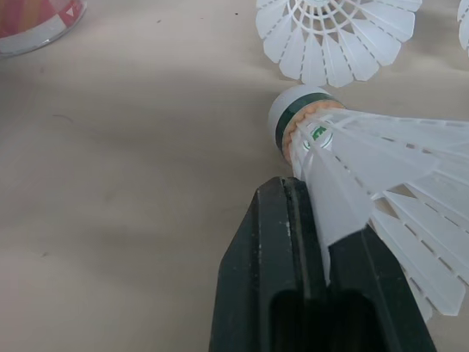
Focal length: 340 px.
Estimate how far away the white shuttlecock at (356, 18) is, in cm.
15.1
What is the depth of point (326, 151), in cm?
9.4
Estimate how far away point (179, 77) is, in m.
0.162
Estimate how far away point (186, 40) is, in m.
0.179
